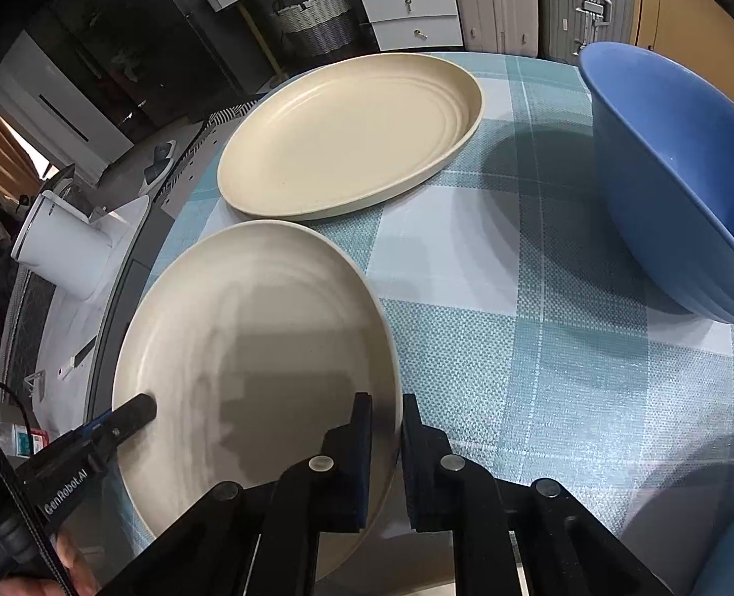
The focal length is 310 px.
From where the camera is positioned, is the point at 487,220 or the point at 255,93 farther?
the point at 255,93

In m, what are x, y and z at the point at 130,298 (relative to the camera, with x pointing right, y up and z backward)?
(-0.433, 0.011, -0.447)

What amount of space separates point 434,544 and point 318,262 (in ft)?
0.495

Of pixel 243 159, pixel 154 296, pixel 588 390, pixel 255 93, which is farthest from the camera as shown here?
pixel 255 93

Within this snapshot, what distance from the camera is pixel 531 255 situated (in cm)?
14.8

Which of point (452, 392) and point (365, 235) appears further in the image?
point (365, 235)

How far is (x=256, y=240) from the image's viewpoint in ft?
0.566

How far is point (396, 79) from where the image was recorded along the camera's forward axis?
0.234m

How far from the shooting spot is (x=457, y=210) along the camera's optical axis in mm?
172

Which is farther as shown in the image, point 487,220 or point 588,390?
point 487,220

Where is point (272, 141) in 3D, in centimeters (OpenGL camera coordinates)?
(-8.2, 13.7, -23.7)

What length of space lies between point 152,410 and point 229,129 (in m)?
1.511

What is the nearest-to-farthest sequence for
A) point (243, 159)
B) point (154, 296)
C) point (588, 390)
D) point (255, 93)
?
point (588, 390)
point (154, 296)
point (243, 159)
point (255, 93)

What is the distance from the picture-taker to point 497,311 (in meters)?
0.142

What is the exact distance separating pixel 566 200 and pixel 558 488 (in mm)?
164

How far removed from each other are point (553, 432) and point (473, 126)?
0.175 metres

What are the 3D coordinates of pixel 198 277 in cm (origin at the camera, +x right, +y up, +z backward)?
(-10.9, 1.5, -17.9)

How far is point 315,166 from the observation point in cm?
21.2

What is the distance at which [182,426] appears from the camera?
0.162m

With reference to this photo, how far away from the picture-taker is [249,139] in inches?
8.92

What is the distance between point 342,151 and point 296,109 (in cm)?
9.2

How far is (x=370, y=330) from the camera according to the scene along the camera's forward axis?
14.6cm

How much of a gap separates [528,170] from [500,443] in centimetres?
16.4
